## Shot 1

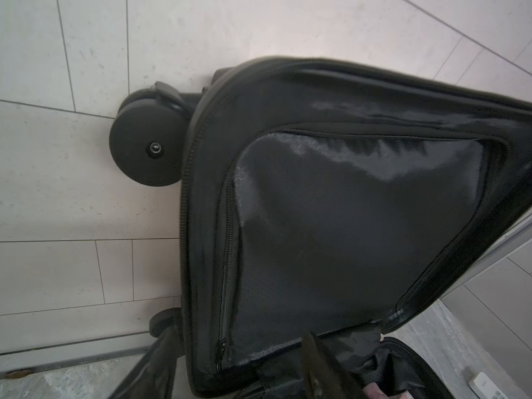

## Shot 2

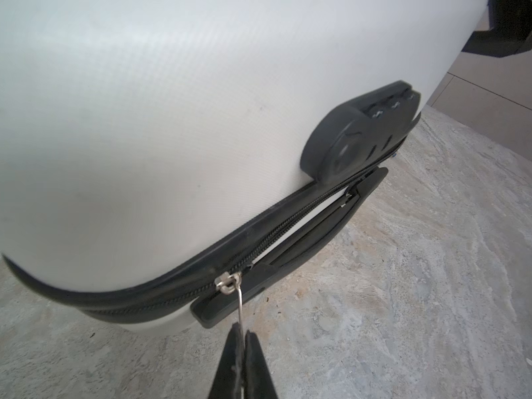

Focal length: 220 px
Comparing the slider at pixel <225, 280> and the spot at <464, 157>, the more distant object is the spot at <464, 157>.
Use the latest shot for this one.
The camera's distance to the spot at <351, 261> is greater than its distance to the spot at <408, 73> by 0.139 metres.
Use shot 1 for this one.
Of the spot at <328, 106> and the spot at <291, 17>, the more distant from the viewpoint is the spot at <291, 17>.
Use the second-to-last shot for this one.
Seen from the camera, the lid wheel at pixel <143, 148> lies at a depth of 0.148 metres.
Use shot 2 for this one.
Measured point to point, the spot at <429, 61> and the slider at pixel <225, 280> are 0.149 metres apart.
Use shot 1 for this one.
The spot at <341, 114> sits 0.148 metres from the camera.
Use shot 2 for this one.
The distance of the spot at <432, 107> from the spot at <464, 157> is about 0.184 metres.
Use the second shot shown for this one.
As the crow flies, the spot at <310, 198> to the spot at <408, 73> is 0.074 metres.
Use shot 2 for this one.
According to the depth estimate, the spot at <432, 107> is 0.582 metres from the camera.
